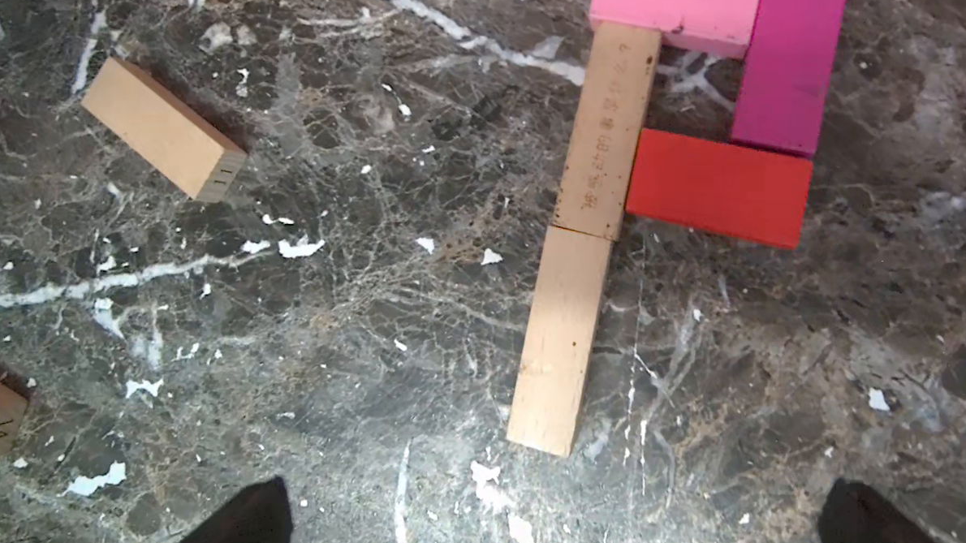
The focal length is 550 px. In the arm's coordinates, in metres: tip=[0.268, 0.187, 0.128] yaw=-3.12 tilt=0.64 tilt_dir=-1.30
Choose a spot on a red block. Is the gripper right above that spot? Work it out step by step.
Red block: pixel (718, 186)
Spot straight below the gripper: (606, 389)
Error right in the picture ≈ 0.042 m
Error up in the picture ≈ 0.069 m
Picture right, in the arm's axes = (cos(yaw), sin(yaw)) = (cos(-3.12), sin(-3.12)) = (-1.000, -0.022)
Picture up, in the arm's axes = (-sin(yaw), cos(yaw)) = (0.022, -1.000)
Move = error right * picture right + error up * picture up = 0.042 * (-1.000, -0.022) + 0.069 * (0.022, -1.000) = (-0.040, -0.070) m
Target = tip + move = (0.268, 0.187) + (-0.040, -0.070) = (0.228, 0.117) m
Distance to move = sqrt((-0.040)^2 + (-0.070)^2) = 0.081 m
Lined up (within 0.02 m)? 0.081 >= 0.02, so no
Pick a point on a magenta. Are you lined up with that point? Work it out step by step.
Magenta: pixel (785, 66)
Spot straight below the gripper: (606, 389)
Error right in the picture ≈ 0.065 m
Error up in the picture ≈ 0.109 m
Picture right, in the arm's axes = (cos(yaw), sin(yaw)) = (cos(-3.12), sin(-3.12)) = (-1.000, -0.022)
Picture up, in the arm's axes = (-sin(yaw), cos(yaw)) = (0.022, -1.000)
Move = error right * picture right + error up * picture up = 0.065 * (-1.000, -0.022) + 0.109 * (0.022, -1.000) = (-0.063, -0.110) m
Target = tip + move = (0.268, 0.187) + (-0.063, -0.110) = (0.205, 0.077) m
Distance to move = sqrt((-0.063)^2 + (-0.110)^2) = 0.127 m
Lined up (within 0.02 m)? 0.127 >= 0.02, so no
